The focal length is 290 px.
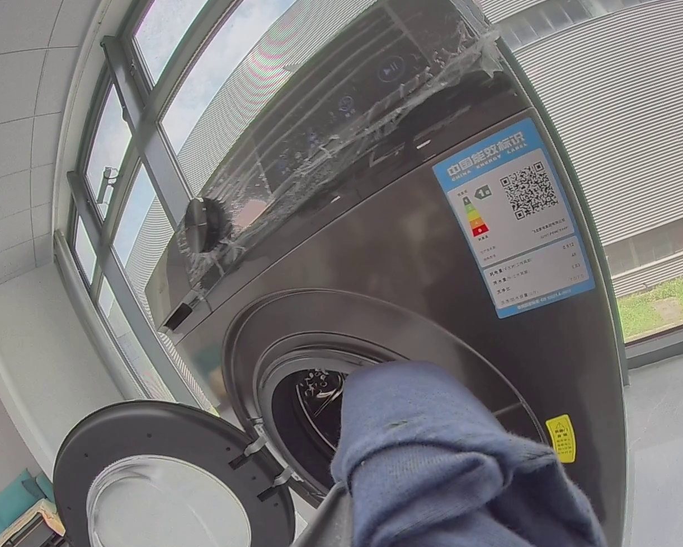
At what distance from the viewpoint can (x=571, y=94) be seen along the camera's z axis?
0.593 metres

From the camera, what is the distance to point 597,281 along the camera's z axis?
0.138m

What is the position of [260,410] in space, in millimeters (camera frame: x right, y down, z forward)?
(-125, 201, 397)

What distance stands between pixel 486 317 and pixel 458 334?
0.026 m

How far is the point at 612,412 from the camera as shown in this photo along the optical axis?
0.142 metres

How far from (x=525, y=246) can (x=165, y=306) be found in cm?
46.6

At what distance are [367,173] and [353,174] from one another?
0.035 ft

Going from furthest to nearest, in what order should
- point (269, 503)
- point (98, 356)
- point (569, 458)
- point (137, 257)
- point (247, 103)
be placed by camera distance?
point (98, 356) > point (137, 257) > point (247, 103) > point (269, 503) > point (569, 458)

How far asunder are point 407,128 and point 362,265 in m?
0.101

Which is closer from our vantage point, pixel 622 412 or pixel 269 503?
pixel 622 412

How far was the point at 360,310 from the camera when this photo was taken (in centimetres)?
24.4

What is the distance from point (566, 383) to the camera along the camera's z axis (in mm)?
160

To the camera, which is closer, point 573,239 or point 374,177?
point 573,239

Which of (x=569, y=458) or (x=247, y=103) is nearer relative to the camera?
(x=569, y=458)

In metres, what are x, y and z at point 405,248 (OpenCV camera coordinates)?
(0.044, -0.018, 0.201)

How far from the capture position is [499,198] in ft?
0.524

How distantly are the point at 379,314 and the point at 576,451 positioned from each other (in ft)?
0.675

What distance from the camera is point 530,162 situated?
0.476ft

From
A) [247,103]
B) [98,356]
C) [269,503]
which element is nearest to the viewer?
[269,503]

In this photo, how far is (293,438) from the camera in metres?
0.413

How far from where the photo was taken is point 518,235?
0.522 ft

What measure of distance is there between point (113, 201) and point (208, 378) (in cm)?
240.7

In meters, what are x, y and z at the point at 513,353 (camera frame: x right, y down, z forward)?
(0.121, 0.053, 0.178)
